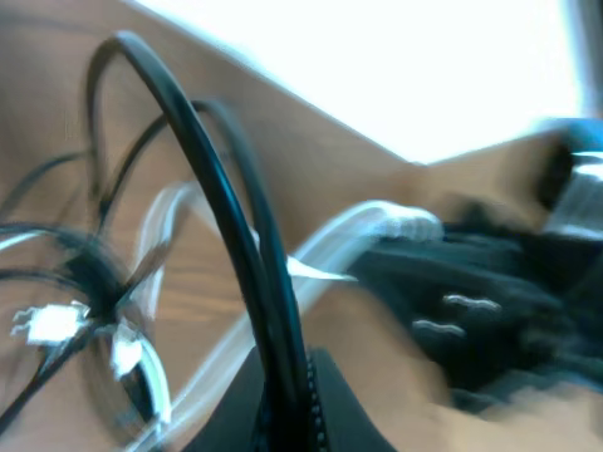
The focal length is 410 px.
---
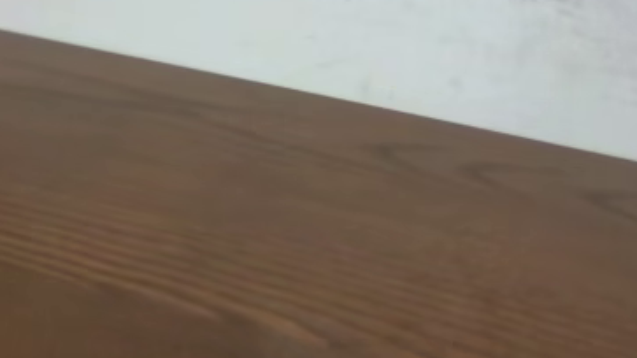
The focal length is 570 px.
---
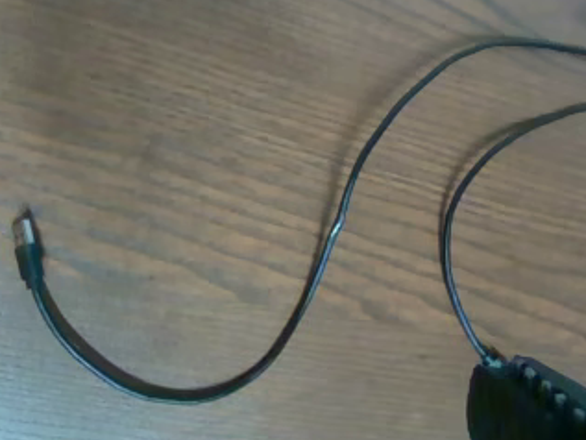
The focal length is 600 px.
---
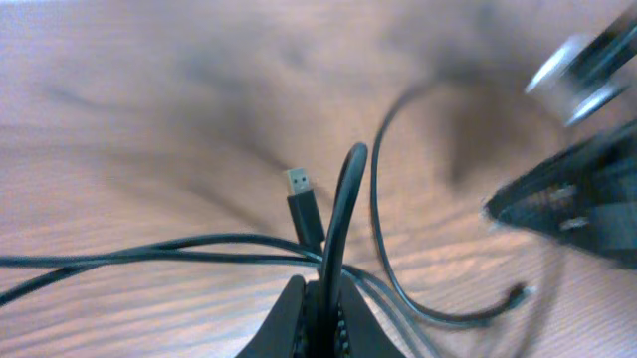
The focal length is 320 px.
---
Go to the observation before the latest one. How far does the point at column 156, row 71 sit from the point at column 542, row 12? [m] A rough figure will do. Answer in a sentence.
Between the point at column 542, row 12 and the point at column 156, row 71, the distance is 0.29 m.

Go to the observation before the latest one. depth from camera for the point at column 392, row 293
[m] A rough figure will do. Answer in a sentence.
The point at column 392, row 293 has a depth from the camera of 0.39 m.

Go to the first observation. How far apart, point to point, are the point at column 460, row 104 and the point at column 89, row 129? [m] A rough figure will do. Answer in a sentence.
The direct distance between the point at column 460, row 104 and the point at column 89, row 129 works out to 0.61 m.

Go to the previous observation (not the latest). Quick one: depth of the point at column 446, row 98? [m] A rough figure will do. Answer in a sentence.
The camera sees the point at column 446, row 98 at a depth of 0.41 m.

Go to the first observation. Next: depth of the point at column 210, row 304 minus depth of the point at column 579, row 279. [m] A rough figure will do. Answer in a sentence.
The extra depth of the point at column 210, row 304 over the point at column 579, row 279 is 0.28 m.

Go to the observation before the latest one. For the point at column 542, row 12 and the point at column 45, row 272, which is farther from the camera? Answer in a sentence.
Between the point at column 45, row 272 and the point at column 542, row 12, the one that lies farther from the camera is the point at column 542, row 12.

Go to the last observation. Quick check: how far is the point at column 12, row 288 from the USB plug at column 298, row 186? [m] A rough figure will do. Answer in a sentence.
The USB plug at column 298, row 186 lies at a distance from the point at column 12, row 288 of about 0.21 m.

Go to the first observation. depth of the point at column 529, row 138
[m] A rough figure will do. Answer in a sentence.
In camera coordinates, the point at column 529, row 138 has a depth of 0.88 m.

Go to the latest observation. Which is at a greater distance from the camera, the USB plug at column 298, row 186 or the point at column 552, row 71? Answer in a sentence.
Ranking the USB plug at column 298, row 186 and the point at column 552, row 71 by depth, the farther comes out as the USB plug at column 298, row 186.

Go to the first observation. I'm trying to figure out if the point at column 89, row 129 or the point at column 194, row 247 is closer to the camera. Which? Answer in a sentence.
Depth-wise, of the point at column 89, row 129 and the point at column 194, row 247, the nearer is the point at column 89, row 129.

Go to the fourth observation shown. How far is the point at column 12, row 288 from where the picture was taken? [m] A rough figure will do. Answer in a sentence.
The point at column 12, row 288 has a depth from the camera of 0.22 m.

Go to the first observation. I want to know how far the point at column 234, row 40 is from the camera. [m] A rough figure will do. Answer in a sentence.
The point at column 234, row 40 is at a depth of 0.53 m.

